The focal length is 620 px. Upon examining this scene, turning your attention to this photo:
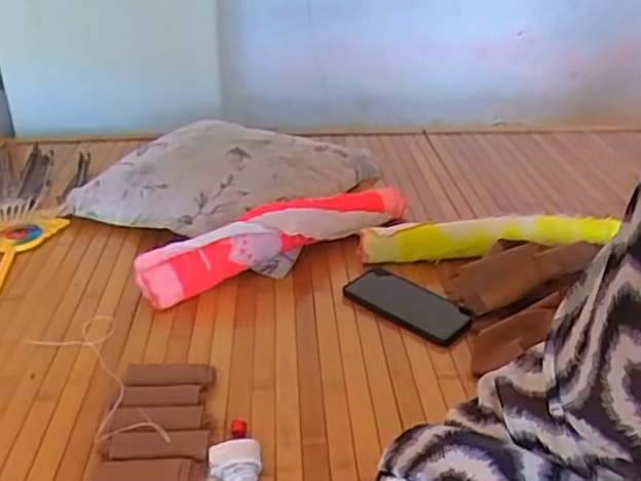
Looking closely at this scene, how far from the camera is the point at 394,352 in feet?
2.44

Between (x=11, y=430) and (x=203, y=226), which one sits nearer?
(x=11, y=430)

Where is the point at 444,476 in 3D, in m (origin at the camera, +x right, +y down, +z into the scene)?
(0.063, 0.119, 0.314)

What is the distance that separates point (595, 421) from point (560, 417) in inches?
0.61

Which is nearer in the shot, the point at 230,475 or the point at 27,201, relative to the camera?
the point at 230,475

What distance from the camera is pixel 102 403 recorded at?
653 mm

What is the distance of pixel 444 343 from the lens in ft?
2.48

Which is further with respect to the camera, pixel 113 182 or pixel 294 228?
pixel 113 182

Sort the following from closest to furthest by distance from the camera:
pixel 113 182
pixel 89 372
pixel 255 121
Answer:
pixel 89 372
pixel 113 182
pixel 255 121

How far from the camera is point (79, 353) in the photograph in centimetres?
73.8

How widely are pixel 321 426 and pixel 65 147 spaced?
0.83 metres

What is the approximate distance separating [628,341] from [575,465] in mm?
70

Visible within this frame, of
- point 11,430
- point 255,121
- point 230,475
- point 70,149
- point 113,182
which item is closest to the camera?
point 230,475

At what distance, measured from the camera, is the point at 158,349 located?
761mm

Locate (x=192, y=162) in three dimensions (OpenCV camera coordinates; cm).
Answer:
(-21.1, -12.8, 102.4)

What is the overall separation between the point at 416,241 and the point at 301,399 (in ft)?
1.08

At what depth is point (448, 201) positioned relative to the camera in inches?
46.97

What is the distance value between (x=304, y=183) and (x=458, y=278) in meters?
0.32

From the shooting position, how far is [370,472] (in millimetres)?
589

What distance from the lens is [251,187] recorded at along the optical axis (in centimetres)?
96.3

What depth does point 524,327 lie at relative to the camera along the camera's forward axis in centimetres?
72.9

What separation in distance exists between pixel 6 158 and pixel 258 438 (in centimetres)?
80.7

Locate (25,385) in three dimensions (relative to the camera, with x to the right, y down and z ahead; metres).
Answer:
(-0.324, 0.159, 0.681)
